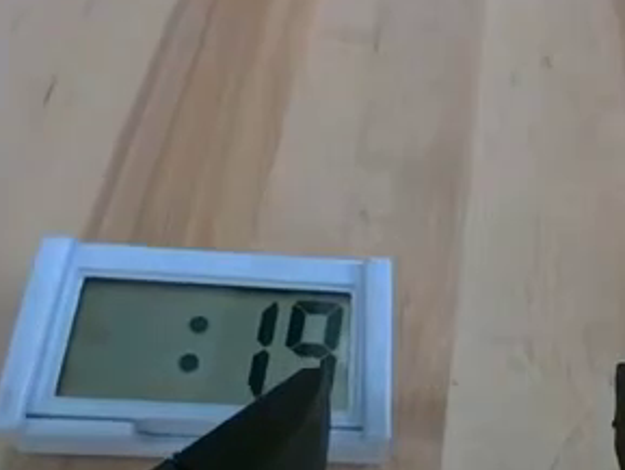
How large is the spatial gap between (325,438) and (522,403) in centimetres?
4.8

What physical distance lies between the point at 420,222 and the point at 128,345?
0.065m

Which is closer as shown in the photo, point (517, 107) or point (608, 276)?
point (608, 276)

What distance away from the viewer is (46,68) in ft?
0.560

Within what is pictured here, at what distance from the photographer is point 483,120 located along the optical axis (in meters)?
0.168

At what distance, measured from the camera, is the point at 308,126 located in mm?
165

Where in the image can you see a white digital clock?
(197, 358)

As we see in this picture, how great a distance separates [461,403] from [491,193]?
5.0cm

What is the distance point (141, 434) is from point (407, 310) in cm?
5.5

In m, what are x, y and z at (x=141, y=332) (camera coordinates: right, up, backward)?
(-0.028, -0.017, -0.126)

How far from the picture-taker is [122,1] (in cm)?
18.3

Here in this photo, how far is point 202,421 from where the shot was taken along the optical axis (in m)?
0.117

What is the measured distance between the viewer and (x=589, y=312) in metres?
0.142

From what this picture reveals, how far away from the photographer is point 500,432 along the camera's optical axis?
0.128m

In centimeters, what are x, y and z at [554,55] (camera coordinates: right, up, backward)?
(6.2, 4.6, -18.0)

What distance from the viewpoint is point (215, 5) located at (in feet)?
0.601

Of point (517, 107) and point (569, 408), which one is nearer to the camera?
point (569, 408)

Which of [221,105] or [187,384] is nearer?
[187,384]
